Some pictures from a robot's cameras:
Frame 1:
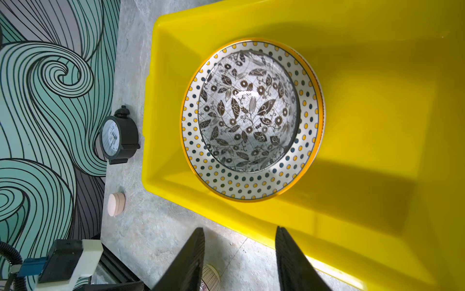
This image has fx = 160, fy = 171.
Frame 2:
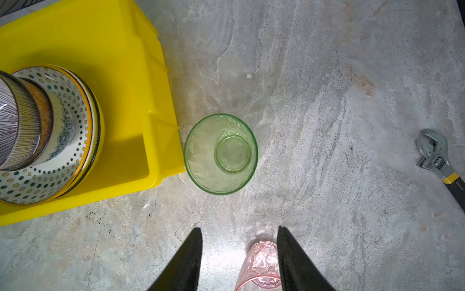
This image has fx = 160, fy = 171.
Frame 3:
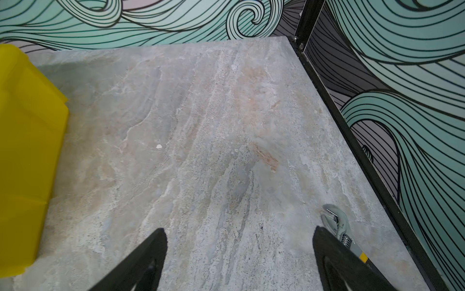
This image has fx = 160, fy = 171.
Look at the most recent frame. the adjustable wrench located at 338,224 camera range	216 millimeters
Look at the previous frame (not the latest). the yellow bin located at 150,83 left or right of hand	left
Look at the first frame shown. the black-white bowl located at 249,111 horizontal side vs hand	right
